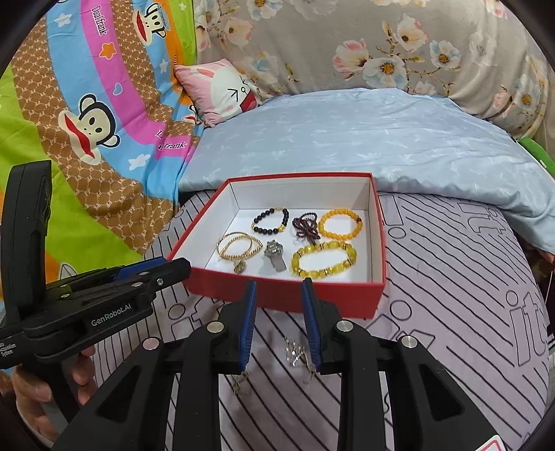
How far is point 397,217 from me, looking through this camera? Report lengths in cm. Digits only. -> 29.1
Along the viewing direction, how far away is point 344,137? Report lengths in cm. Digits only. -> 46.1
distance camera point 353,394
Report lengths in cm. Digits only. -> 4.5
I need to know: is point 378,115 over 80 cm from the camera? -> no
